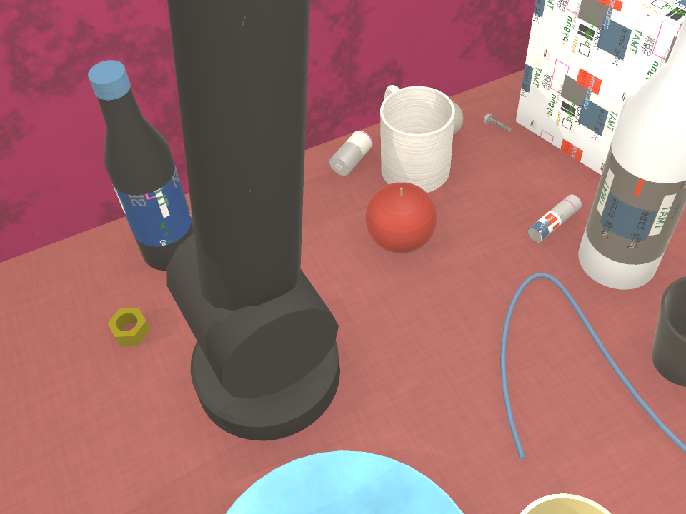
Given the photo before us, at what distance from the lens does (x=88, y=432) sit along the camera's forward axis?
0.687 meters

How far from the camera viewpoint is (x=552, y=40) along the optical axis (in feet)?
2.587

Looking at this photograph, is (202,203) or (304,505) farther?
(304,505)

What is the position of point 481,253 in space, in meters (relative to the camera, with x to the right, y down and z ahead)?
(0.142, -0.004, 0.788)

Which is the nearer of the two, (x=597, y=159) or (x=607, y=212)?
(x=607, y=212)

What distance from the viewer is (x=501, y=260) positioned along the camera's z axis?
0.781 metres

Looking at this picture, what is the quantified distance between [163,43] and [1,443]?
473 millimetres

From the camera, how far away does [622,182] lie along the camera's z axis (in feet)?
2.153

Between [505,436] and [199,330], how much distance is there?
0.278 meters

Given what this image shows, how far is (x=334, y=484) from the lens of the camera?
2.076 feet

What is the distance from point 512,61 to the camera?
118.5 cm

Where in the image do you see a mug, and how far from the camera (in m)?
[416, 150], 0.791 m

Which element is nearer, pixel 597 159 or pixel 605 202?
pixel 605 202

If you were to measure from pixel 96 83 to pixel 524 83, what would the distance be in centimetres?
46.5

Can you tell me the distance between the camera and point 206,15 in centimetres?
38.9

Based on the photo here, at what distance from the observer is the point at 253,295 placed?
55.4 centimetres

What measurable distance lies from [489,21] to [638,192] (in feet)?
1.749

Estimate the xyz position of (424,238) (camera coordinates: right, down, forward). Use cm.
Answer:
(8.0, -1.8, 76.1)
